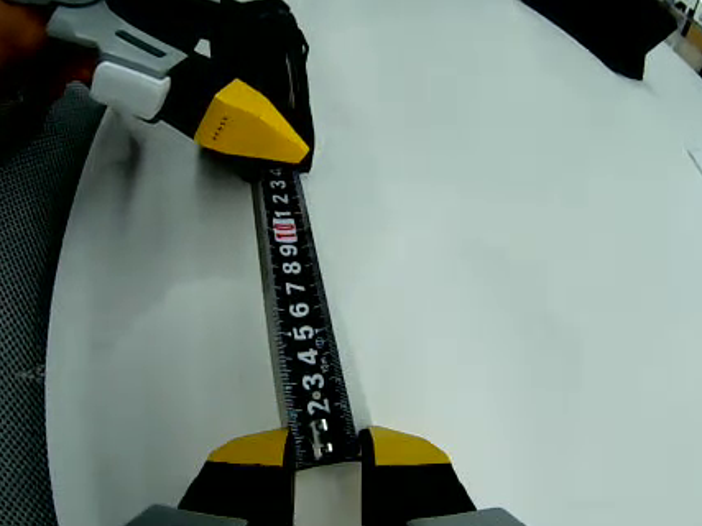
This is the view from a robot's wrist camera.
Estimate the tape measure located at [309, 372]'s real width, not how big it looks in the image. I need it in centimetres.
approx. 2.3 cm
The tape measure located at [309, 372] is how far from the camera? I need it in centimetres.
approx. 11.5 cm
